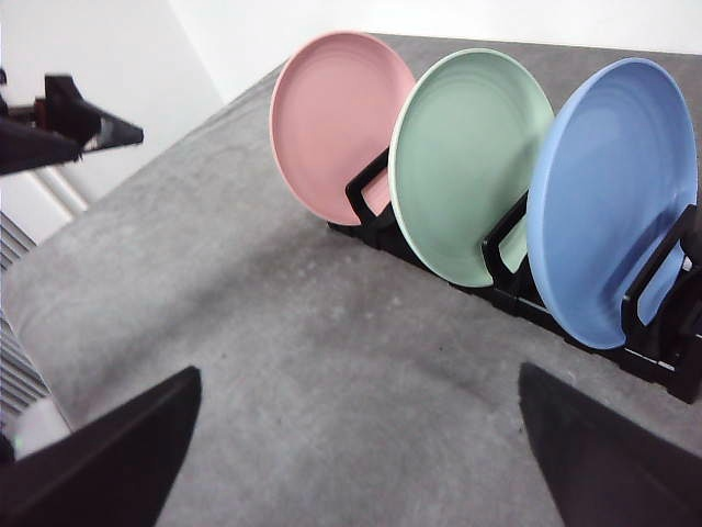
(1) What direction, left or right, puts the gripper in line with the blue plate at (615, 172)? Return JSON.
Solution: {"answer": "right"}
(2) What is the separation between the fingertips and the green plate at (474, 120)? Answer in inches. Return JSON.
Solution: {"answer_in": 14.4}
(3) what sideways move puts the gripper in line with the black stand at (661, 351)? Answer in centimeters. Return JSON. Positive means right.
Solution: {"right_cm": 21.6}
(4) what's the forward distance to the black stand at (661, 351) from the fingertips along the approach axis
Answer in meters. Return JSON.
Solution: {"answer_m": 0.205}
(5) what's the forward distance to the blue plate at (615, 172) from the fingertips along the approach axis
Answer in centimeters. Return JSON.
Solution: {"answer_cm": 26.6}
